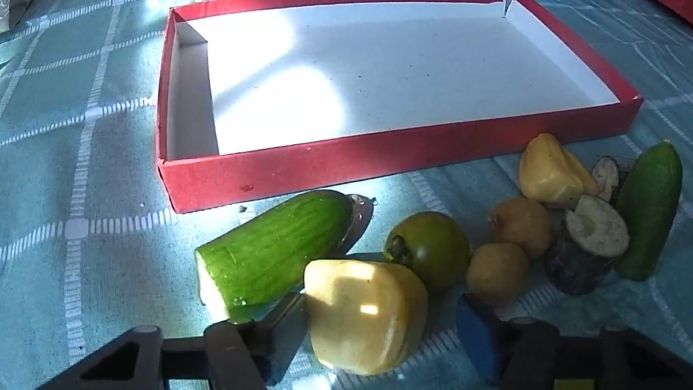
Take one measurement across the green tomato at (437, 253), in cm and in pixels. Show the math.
Actual size ≈ 3.5 cm
Edge pixels: (399, 222), (464, 275)
Size in the image = √((464 - 399)² + (275 - 222)²) = 84 px
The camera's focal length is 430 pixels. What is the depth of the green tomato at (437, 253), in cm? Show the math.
Depth = focal length × actual size / size in the image = 430 × 3.5 / 84 = 17.9 cm
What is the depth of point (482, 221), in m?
0.216
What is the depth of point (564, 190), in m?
0.209
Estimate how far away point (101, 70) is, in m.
0.272
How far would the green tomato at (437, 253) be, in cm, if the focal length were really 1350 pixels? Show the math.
Depth = focal length × actual size / size in the image = 1350 × 3.5 / 84 = 56.2 cm
